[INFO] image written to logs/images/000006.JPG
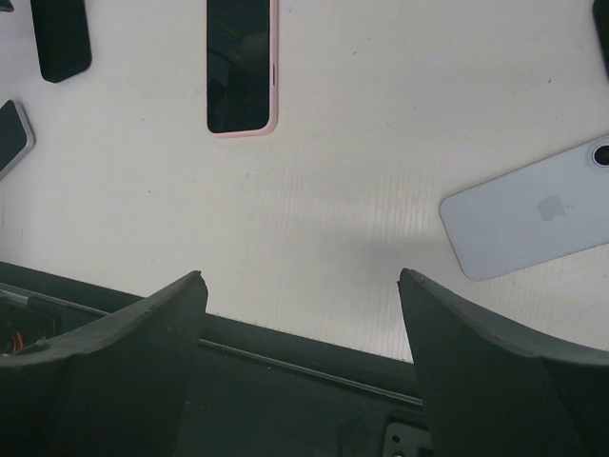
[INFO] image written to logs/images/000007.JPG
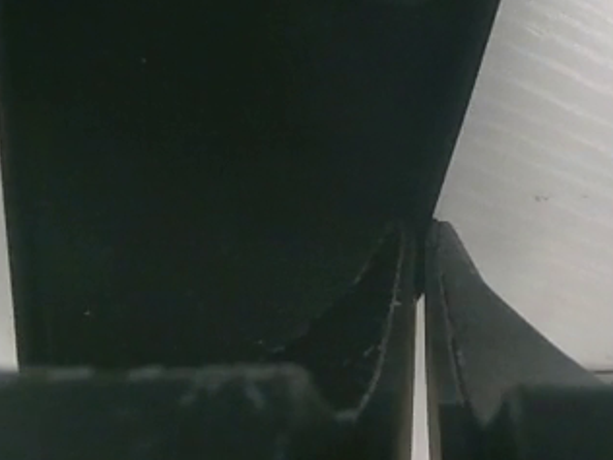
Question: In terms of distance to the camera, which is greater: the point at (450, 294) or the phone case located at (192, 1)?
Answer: The phone case located at (192, 1).

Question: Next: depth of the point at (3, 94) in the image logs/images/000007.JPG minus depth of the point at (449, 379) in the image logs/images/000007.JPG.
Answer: About 6.6 centimetres.

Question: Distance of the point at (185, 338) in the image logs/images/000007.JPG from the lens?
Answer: About 17.7 centimetres.

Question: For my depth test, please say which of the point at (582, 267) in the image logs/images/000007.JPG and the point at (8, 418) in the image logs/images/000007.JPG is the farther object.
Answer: The point at (582, 267) in the image logs/images/000007.JPG.

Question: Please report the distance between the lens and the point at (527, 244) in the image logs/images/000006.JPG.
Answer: About 27.4 centimetres.

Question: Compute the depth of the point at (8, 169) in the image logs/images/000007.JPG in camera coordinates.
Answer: About 15.4 centimetres.

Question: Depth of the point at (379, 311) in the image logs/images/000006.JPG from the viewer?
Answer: About 32.2 centimetres.

